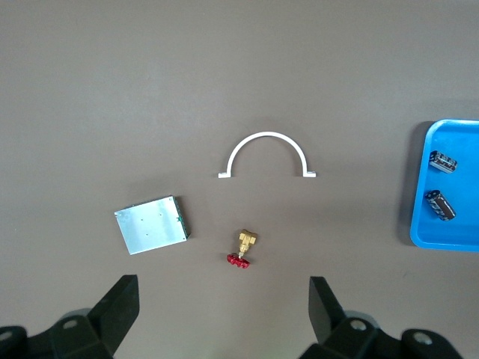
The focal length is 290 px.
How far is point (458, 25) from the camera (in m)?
0.55
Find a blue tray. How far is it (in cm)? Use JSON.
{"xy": [454, 137], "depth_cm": 58.5}
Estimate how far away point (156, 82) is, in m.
0.59
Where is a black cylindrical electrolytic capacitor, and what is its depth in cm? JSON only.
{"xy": [444, 211], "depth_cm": 58.2}
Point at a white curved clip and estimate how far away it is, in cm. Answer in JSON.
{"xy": [307, 173], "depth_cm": 59.6}
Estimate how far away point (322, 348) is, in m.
0.09
